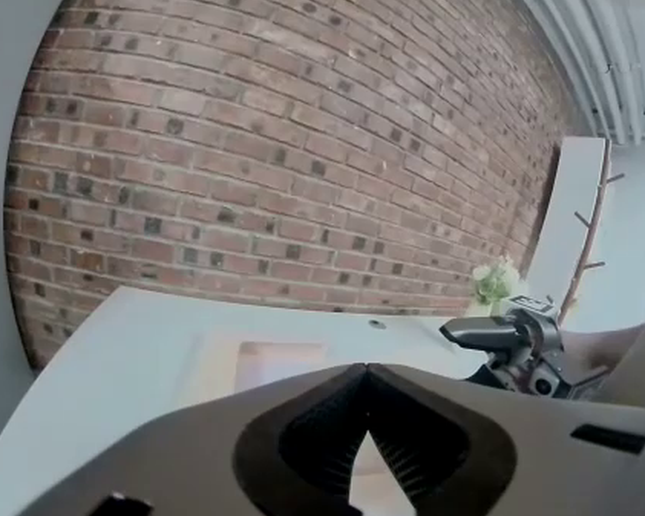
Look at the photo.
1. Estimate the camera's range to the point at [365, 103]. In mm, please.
568
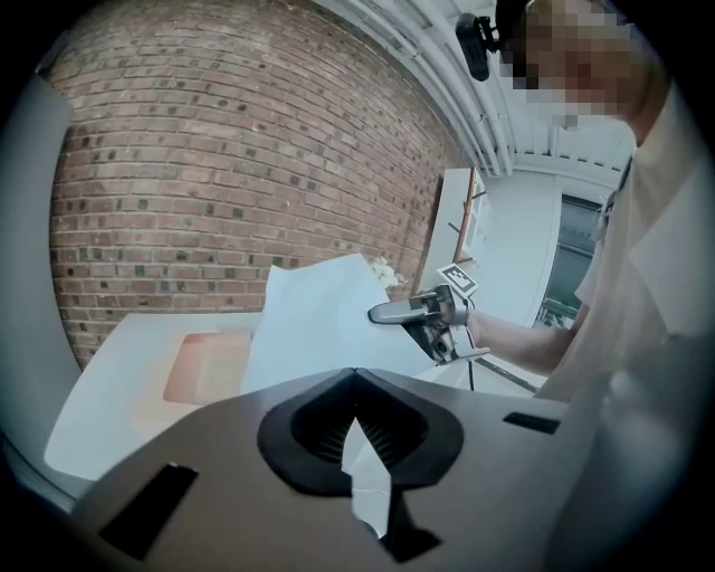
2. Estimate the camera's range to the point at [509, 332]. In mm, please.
211
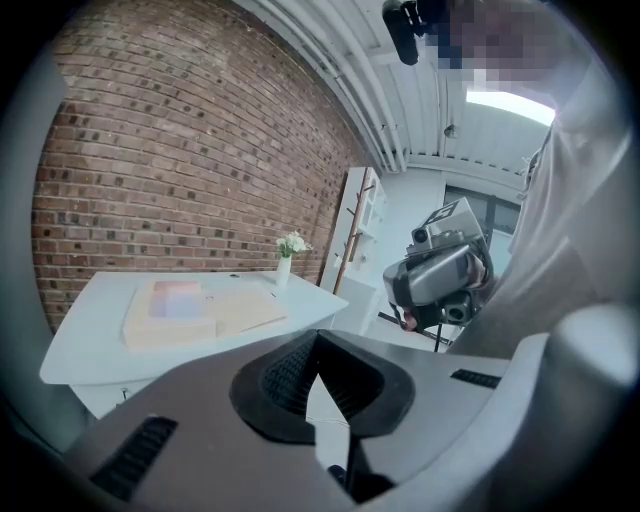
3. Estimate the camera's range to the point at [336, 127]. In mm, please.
1266
